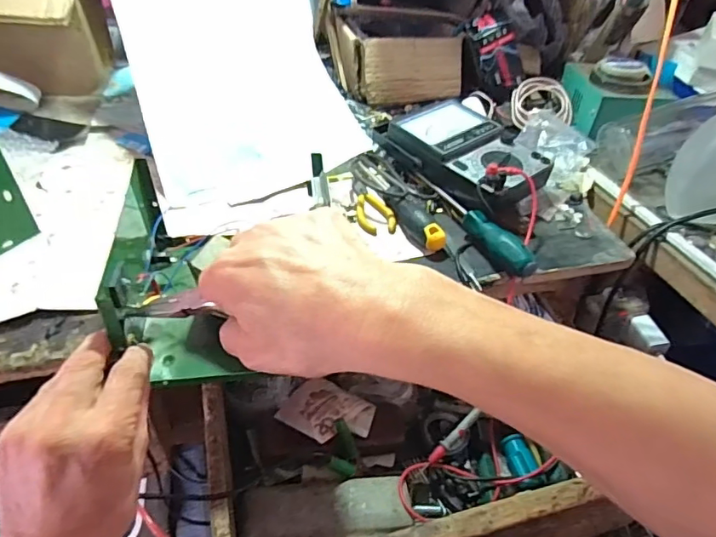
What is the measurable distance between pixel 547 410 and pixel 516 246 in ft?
0.935

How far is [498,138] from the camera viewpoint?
591 millimetres

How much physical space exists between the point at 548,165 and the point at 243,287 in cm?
41.9

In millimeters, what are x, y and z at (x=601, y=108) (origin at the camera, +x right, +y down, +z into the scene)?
(310, -204, 647)

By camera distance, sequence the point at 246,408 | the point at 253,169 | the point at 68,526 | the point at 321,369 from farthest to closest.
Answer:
the point at 253,169, the point at 246,408, the point at 68,526, the point at 321,369

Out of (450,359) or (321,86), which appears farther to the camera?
(321,86)

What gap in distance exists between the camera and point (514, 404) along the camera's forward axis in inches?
8.91

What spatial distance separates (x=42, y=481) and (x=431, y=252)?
0.358 m

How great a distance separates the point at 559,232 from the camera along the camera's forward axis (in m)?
0.561

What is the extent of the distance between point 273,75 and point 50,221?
31.6 cm

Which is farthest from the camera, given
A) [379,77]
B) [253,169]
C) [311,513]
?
[379,77]

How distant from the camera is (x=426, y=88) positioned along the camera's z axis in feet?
2.294

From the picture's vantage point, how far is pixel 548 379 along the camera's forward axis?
22.2 centimetres

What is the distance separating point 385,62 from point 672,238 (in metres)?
0.409

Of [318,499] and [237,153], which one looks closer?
[318,499]

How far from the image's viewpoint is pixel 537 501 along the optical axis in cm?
42.5

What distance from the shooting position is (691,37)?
0.781 meters

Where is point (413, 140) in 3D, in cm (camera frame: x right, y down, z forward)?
(6.3, -14.4, 57.7)

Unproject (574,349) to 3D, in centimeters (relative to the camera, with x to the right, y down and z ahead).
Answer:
(10.0, 3.7, 23.7)

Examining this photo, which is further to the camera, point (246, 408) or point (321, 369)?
point (246, 408)

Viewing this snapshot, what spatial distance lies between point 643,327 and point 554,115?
293 millimetres

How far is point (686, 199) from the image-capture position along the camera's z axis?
0.540 meters

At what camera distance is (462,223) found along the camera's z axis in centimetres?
54.7
